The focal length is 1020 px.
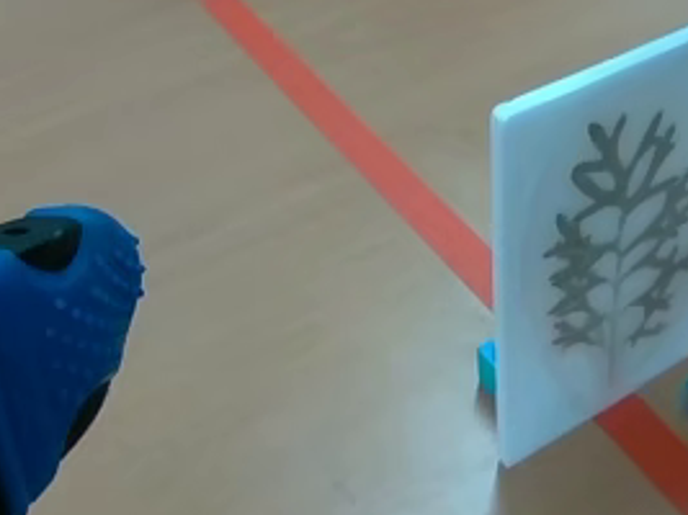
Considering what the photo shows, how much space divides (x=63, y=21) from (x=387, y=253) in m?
0.262

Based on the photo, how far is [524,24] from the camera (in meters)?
0.529

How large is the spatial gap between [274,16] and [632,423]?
31.1 centimetres

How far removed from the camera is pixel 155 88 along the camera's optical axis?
52.0 centimetres

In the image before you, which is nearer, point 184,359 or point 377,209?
point 184,359

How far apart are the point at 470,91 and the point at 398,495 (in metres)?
0.222

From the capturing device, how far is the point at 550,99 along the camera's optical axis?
24.7 cm

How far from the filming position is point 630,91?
25.8 cm

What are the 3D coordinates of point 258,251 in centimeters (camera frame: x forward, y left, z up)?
(43.4, 3.5, 0.3)

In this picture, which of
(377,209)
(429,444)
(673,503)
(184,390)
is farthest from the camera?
(377,209)

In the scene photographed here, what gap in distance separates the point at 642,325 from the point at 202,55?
0.296m

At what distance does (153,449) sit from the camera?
0.373 m

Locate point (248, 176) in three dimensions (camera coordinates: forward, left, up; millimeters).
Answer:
(467, 43, 37)

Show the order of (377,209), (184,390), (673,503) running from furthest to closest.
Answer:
(377,209) > (184,390) > (673,503)

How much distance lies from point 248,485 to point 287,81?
230 mm

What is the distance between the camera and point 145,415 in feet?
1.256

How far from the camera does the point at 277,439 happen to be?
1.214 feet

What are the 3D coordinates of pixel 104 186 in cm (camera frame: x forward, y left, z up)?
(47.3, 10.8, 3.3)

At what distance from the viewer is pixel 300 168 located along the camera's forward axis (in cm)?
46.8

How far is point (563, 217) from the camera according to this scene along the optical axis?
27.7 cm

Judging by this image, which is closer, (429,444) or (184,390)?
(429,444)

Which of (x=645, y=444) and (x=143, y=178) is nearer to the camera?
(x=645, y=444)

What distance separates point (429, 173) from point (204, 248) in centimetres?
10.4
